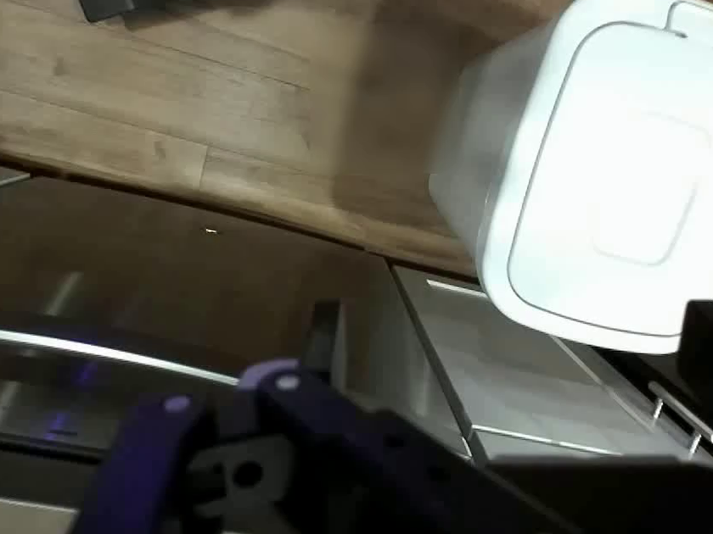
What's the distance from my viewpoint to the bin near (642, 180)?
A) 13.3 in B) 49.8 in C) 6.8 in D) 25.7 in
D

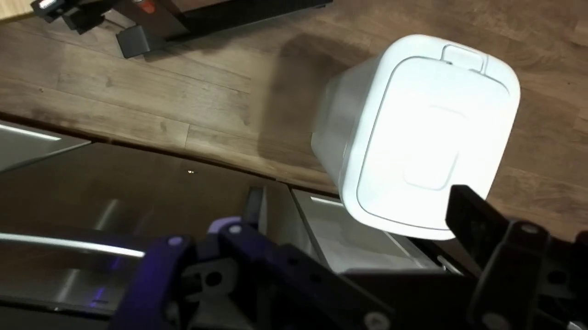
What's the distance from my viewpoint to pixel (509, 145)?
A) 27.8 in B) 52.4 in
B

